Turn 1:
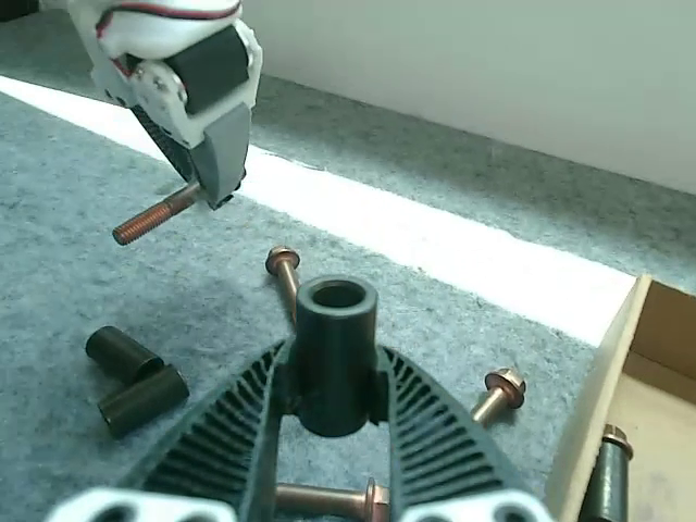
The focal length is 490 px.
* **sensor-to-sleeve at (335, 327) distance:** 0.107 metres
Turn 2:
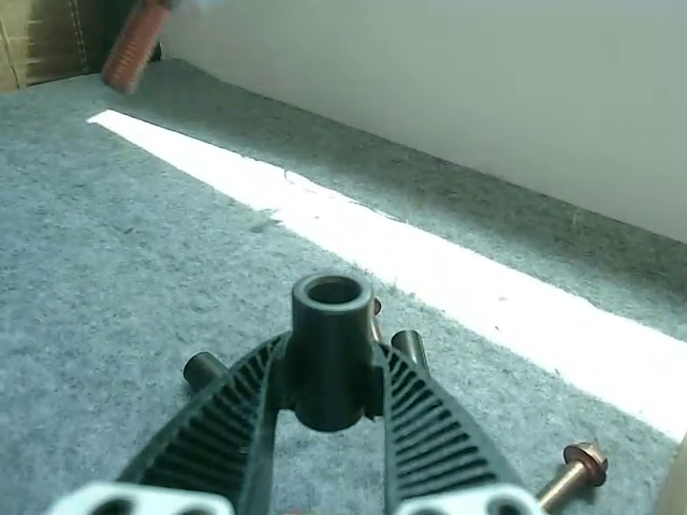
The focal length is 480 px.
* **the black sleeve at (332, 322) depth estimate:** 0.107 metres
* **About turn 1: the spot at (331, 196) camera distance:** 0.364 metres
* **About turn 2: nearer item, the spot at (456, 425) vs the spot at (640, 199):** the spot at (456, 425)
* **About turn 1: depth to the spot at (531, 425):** 0.232 metres
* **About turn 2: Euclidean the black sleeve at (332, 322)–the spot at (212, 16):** 0.638 metres
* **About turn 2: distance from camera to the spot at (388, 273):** 0.346 metres
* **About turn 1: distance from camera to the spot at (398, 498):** 0.079 metres
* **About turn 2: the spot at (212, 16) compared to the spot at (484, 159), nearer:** the spot at (484, 159)
